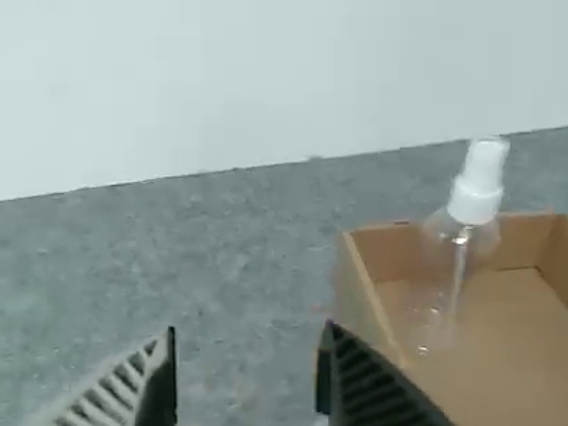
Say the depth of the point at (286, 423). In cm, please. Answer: about 31.9 cm
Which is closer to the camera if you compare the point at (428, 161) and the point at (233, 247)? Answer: the point at (233, 247)
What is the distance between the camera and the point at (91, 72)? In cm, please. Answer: about 42.4 cm
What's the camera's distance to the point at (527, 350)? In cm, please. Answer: about 36.7 cm
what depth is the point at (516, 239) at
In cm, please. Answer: about 41.2 cm
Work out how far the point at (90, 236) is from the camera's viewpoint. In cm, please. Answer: about 41.0 cm
